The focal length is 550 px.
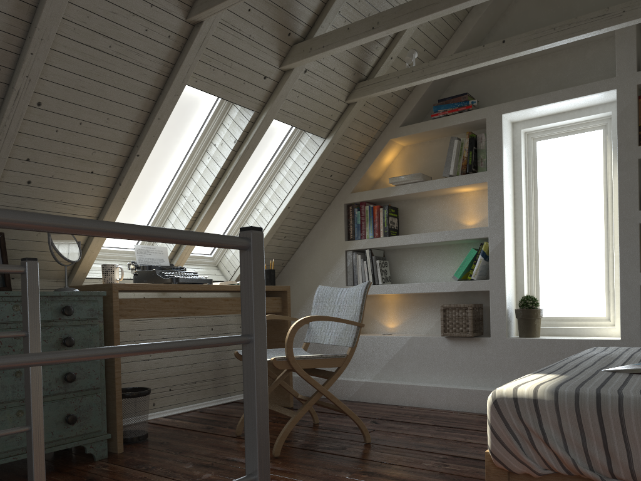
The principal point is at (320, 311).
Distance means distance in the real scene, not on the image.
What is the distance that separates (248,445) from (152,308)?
78.1 inches

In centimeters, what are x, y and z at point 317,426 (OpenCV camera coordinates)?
(-2, 64, 307)

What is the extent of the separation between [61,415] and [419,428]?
1752 millimetres

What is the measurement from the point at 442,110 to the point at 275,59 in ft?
4.05

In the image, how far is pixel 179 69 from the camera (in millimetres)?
2396

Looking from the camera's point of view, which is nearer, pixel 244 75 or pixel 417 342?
pixel 244 75

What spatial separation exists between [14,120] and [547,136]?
290 centimetres

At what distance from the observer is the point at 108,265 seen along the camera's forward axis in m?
2.71

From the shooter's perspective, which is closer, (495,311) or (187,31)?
(187,31)

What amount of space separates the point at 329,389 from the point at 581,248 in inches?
74.3

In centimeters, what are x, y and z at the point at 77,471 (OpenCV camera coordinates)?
(-103, 68, 233)

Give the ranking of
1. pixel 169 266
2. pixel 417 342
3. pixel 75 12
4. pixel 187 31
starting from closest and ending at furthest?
1. pixel 75 12
2. pixel 187 31
3. pixel 169 266
4. pixel 417 342

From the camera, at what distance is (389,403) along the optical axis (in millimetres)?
3664

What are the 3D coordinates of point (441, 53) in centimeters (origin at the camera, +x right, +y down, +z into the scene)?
(76, -162, 346)

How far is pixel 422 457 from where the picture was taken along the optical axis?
2.41 m

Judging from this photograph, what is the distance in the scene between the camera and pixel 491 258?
10.9ft

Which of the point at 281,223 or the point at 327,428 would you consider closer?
the point at 327,428

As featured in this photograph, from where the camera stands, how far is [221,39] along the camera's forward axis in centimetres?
246

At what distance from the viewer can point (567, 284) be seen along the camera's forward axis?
340 centimetres

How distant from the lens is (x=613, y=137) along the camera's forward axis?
3093 mm

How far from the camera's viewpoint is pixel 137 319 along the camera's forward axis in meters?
3.33

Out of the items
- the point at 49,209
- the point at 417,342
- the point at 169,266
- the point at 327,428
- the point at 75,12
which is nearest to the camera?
the point at 75,12

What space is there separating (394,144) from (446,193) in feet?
1.67
